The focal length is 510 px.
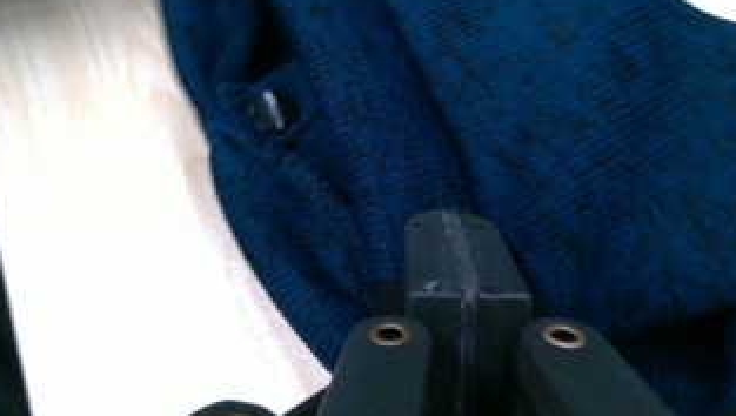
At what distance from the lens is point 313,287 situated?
123mm

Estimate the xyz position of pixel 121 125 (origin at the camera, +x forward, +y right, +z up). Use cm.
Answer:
(19.6, -9.2, 3.1)

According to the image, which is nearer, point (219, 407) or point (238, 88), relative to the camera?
point (219, 407)

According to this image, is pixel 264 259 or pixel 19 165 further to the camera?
pixel 19 165

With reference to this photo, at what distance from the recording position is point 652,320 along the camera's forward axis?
0.093m

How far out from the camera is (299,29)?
0.498 feet

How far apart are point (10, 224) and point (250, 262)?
0.308ft

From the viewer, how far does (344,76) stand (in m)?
0.144

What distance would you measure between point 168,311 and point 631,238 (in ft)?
0.408

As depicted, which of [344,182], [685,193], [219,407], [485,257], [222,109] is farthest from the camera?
[222,109]

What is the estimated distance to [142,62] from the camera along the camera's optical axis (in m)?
0.214

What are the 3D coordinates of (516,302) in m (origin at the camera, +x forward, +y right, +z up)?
(0.075, 0.022, -0.014)

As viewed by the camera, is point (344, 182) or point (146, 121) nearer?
point (344, 182)

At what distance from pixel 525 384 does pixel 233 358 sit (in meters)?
0.095

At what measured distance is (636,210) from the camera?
10.0cm

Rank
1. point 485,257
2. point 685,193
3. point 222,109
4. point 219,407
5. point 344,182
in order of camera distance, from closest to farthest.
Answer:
point 219,407, point 485,257, point 685,193, point 344,182, point 222,109

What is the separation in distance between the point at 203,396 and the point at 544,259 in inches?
3.73

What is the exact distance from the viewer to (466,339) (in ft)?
0.251

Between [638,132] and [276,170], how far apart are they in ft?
0.334

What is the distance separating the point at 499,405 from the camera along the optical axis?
0.255ft

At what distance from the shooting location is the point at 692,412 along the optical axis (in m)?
0.092

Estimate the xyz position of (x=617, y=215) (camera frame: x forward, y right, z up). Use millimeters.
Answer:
(99, 50, -1)

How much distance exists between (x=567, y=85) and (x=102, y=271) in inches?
5.81
